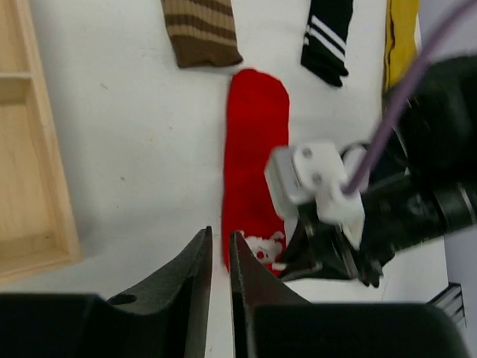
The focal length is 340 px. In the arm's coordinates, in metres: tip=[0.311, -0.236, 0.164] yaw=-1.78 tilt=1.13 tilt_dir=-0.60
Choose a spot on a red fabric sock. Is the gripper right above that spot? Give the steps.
Red fabric sock: pixel (258, 105)
Going straight down, the gripper lands at: (110, 235)
Offset right in the image ≈ 0.146 m
Offset up in the image ≈ 0.140 m
Image right, in the arm's axes = (cos(yaw), sin(yaw)) = (cos(-1.78), sin(-1.78)) = (-0.208, -0.978)
Image up, in the arm's axes = (-sin(yaw), cos(yaw)) = (0.978, -0.208)
Move = offset right × image right + offset up × image up = 0.146 × (-0.208, -0.978) + 0.140 × (0.978, -0.208) = (0.107, -0.172) m
New position = tip + move = (0.311, -0.236) + (0.107, -0.172) = (0.418, -0.408) m
Length of the move = √(0.107² + (-0.172)²) = 0.203 m
Lined up (within 0.02 m)? 0.203 ≥ 0.02, so no
